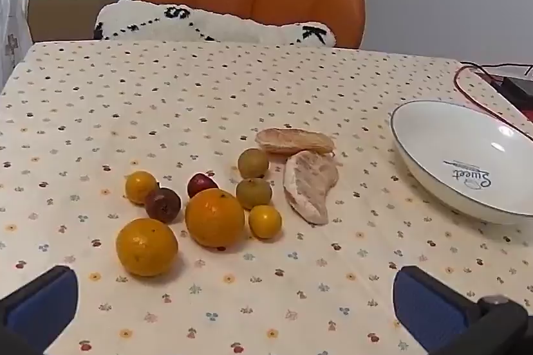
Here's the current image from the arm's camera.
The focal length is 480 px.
Along the viewing direction, how far away is the small orange fruit @ [213, 218]? A rough figure will do. I'd say 0.33m.
How far should the jaws open to grab the small orange fruit @ [213, 218]? A rough figure will do. Somewhere near 0.04m.
distance from camera to the white plate? A rough figure will do. Maybe 0.49m.
